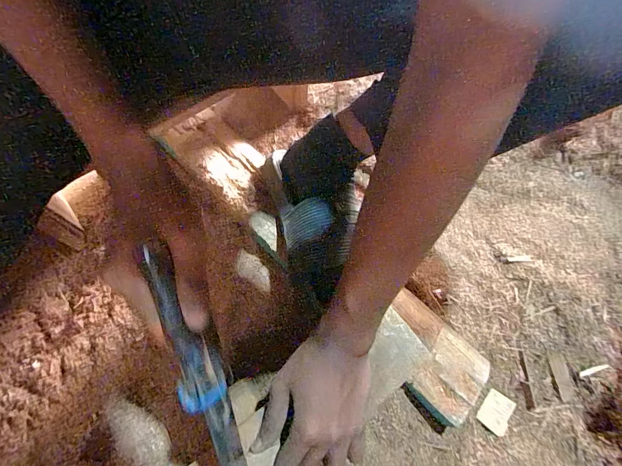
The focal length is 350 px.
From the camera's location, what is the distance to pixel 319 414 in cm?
28.9

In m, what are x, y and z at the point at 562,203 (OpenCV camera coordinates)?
(0.373, -0.044, 0.519)

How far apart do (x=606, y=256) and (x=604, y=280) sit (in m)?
0.034

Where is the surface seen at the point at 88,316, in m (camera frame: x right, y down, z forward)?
(-0.280, 0.105, 0.439)

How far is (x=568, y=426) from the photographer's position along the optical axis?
39.7 cm

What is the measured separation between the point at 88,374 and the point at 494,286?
52.3 cm

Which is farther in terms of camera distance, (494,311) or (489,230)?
(489,230)

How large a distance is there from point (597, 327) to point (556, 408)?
4.46 inches

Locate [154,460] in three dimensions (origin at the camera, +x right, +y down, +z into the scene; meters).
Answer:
(-0.175, 0.254, 0.390)

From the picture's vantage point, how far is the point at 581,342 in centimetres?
43.0

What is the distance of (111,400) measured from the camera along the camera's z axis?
0.410 meters

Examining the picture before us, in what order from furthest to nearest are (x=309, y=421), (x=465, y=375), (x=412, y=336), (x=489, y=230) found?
(x=489, y=230)
(x=465, y=375)
(x=412, y=336)
(x=309, y=421)

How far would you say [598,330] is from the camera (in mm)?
432

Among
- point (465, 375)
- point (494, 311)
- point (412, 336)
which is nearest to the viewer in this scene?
point (412, 336)

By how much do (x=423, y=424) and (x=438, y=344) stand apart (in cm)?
8.9

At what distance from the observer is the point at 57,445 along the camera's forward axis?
39.2 cm

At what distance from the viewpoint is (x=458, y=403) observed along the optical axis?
373 mm

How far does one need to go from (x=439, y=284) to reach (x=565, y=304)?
0.151 m

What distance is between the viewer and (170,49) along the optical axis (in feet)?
1.071

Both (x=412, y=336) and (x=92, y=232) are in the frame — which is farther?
(x=92, y=232)

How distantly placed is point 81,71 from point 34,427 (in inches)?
15.40

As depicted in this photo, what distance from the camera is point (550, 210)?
51.3cm
